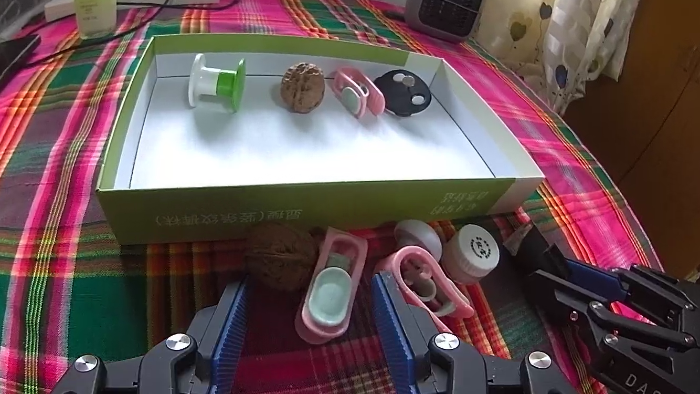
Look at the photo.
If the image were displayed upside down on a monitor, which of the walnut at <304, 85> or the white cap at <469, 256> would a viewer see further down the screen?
the walnut
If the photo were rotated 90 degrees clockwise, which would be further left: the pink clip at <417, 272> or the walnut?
the pink clip
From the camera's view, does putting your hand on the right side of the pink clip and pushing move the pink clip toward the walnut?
yes
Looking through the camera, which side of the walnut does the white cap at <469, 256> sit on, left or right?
right
